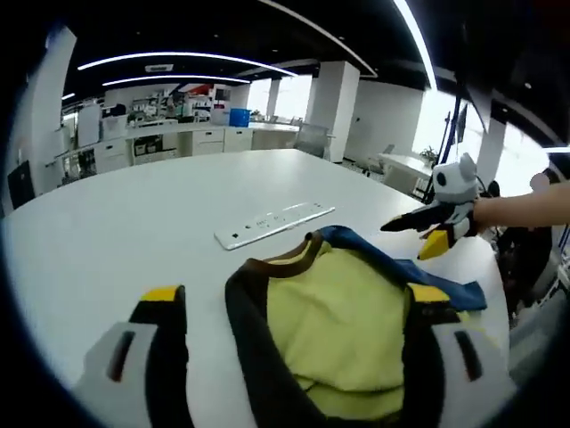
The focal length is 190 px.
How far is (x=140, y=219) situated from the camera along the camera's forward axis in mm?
289

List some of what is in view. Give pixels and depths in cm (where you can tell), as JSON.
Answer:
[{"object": "brown collar", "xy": [285, 259], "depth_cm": 27.3}, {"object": "blue sleeve", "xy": [392, 265], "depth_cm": 25.3}, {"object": "yellow garment", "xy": [344, 311], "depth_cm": 20.5}, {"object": "white table", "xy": [125, 205]}, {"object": "long white power strip", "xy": [275, 223], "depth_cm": 37.0}]

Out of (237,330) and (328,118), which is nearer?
(237,330)

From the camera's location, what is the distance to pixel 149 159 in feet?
9.810

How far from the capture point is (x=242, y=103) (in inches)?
242.96

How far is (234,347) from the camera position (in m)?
0.149

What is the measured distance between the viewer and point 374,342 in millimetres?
164

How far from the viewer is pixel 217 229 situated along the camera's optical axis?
1.052 feet

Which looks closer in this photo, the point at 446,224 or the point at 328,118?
the point at 446,224

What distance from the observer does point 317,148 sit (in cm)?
275.0

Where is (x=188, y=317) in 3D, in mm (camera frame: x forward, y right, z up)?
(165, -119, -125)

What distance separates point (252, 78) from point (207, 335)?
25.991 ft

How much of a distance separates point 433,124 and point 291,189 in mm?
4918

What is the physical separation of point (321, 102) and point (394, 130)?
6.661 ft

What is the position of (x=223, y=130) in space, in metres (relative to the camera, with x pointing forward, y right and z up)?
(1.985, -0.820, 0.925)

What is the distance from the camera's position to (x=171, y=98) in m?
3.875

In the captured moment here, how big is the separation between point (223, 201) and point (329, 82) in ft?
15.214

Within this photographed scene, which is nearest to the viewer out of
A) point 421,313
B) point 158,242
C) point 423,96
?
point 421,313
